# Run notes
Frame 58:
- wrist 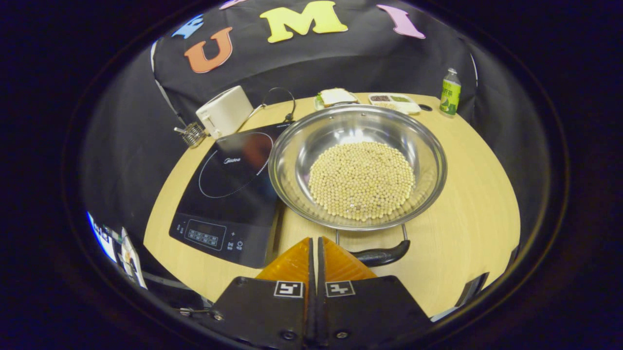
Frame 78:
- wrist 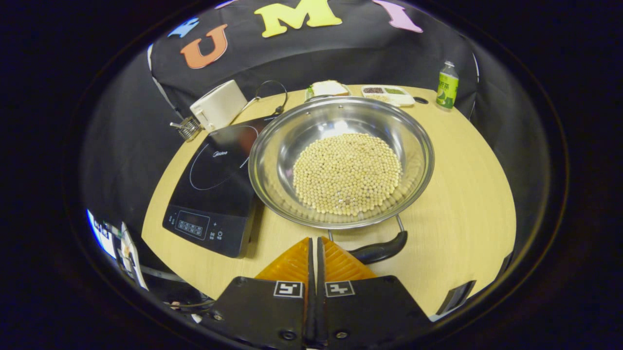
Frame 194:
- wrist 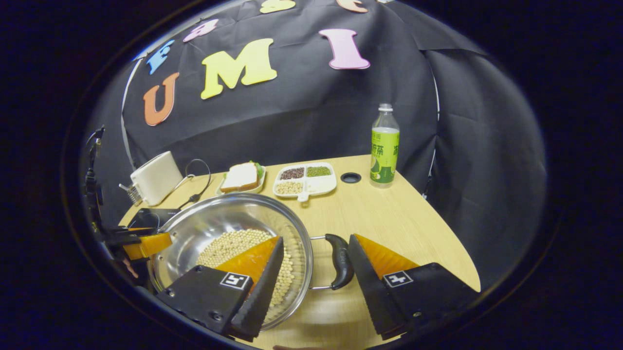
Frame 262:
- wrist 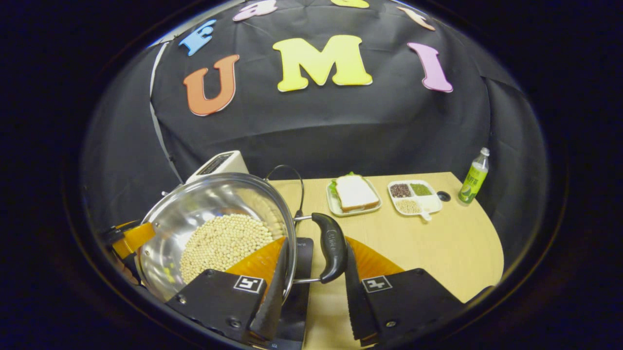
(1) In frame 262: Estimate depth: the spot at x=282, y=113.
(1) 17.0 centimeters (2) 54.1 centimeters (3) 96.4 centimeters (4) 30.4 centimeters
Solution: 2
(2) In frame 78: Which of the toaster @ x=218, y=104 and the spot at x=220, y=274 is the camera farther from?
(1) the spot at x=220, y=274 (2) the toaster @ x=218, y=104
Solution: 2
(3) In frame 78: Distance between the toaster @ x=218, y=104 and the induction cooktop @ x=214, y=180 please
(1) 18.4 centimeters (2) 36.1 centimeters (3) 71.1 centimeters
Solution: 2
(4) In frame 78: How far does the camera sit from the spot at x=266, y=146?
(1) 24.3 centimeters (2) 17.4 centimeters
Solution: 1
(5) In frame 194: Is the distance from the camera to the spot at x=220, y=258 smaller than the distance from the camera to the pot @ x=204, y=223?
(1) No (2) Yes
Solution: 2
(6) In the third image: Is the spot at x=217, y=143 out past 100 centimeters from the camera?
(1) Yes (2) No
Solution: 2
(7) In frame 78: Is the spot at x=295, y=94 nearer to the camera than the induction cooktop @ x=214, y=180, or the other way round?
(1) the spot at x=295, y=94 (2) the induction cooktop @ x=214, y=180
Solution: 2
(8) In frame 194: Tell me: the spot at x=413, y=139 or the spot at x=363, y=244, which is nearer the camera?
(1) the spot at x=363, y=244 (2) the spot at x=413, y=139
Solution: 1
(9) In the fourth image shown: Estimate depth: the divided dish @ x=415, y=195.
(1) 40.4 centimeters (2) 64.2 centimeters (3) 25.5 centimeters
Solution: 1
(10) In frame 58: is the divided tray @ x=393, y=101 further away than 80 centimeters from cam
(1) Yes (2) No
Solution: 2
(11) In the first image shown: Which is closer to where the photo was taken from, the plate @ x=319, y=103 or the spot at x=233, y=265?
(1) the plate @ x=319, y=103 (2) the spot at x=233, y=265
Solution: 2
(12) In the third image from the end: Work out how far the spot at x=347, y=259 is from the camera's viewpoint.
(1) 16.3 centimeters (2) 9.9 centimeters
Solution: 2
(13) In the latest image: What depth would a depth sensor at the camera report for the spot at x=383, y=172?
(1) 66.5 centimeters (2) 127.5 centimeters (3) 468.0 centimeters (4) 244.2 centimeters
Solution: 1
